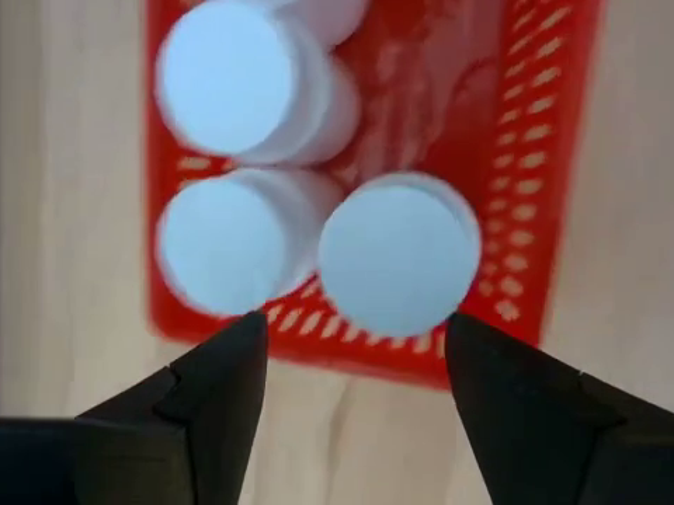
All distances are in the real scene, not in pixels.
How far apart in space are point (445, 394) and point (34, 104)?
0.714 ft

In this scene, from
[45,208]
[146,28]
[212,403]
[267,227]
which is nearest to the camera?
[212,403]

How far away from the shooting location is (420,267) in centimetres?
10.4

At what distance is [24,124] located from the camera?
0.197 m

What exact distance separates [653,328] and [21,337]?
0.273 meters

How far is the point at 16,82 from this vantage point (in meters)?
0.195

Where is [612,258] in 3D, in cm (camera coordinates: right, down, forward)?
(9.4, 0.2, 16.2)

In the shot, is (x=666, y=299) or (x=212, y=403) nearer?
(x=212, y=403)

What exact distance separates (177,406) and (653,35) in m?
0.175

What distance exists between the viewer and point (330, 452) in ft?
0.634

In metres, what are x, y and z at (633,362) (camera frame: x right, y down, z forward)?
(0.104, 0.039, 0.166)

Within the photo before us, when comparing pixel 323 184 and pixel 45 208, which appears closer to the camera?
pixel 323 184

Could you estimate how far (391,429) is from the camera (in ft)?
0.612

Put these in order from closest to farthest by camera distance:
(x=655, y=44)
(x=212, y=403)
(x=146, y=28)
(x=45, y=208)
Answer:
(x=212, y=403)
(x=655, y=44)
(x=146, y=28)
(x=45, y=208)

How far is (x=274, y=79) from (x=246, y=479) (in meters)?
0.176

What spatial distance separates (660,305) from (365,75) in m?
0.129

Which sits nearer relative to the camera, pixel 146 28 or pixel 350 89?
pixel 350 89

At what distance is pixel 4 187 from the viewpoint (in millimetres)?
204

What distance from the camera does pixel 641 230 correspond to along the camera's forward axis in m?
0.159

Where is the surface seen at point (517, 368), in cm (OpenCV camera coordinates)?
(3.0, 2.0, 7.8)

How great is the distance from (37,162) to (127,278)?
69 mm

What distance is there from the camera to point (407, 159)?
0.168 metres

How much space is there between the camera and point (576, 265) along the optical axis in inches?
6.48
